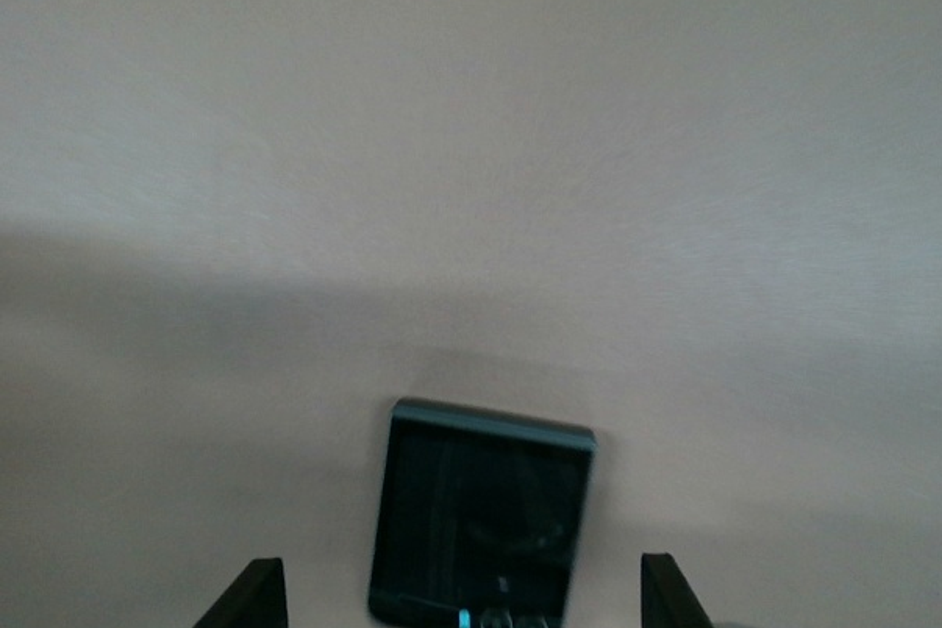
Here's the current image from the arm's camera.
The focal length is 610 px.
How far apart are the jaw tips and the black phone? A rough figure will do.
The gap between the jaw tips and the black phone is about 4 centimetres.

